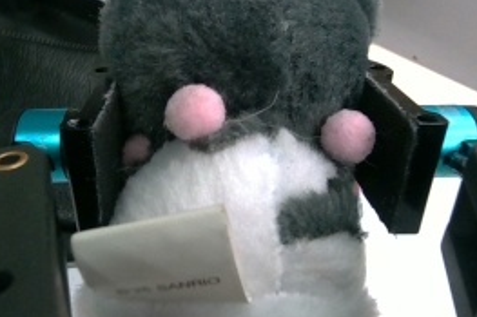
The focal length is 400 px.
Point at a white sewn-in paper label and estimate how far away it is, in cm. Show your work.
Location: (160, 258)
Edge pixels: (85, 281), (233, 253)
Size in the image = sqrt((233 - 85)**2 + (281 - 253)**2) = 151 px
Actual size ~ 2.7 cm
Distance from the camera = focal length * actual size / size in the image = 400 * 2.7 / 151 = 7.2 cm
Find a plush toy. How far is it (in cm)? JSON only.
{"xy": [240, 15], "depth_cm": 8.7}
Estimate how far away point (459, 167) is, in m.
0.08
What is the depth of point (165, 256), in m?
0.07
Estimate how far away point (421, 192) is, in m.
0.08
